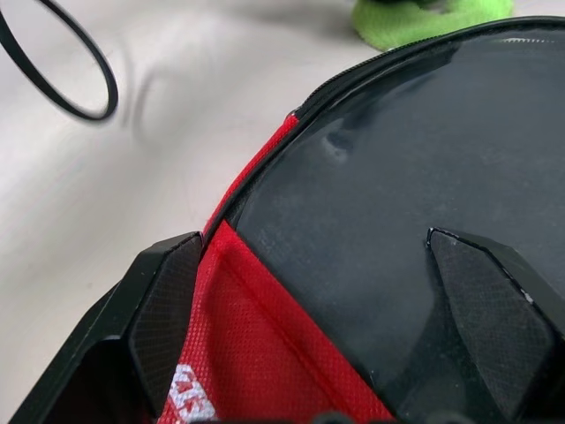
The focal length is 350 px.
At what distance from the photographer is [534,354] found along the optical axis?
0.205 feet

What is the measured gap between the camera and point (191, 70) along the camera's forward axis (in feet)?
0.691

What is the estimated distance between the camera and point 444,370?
90 mm

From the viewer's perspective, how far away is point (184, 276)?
0.285 ft

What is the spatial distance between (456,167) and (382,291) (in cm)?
5.3

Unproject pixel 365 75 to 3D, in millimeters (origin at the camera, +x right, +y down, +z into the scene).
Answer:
(35, -55, 139)

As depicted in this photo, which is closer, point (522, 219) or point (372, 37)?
point (522, 219)

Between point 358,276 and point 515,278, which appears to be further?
point 358,276

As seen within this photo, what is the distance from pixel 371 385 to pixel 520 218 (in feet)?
0.232

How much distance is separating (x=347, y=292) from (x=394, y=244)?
0.072 feet

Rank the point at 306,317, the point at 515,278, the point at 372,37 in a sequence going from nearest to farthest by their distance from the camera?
1. the point at 515,278
2. the point at 306,317
3. the point at 372,37

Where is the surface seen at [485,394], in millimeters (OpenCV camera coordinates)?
(53, 46, 87)

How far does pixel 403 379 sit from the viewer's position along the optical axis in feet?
0.298

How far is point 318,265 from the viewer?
0.111 meters

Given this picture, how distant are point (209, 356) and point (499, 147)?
0.119 meters

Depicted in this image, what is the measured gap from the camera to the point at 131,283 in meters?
0.070

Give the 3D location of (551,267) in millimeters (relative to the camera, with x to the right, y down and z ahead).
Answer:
(80, 16, 101)

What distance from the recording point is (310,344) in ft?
0.307

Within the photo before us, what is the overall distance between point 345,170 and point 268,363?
69mm

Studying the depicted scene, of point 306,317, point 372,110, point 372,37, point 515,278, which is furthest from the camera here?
point 372,37

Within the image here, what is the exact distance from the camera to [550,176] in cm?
11.4

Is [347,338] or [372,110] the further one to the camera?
[372,110]

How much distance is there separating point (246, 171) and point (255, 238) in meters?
0.026
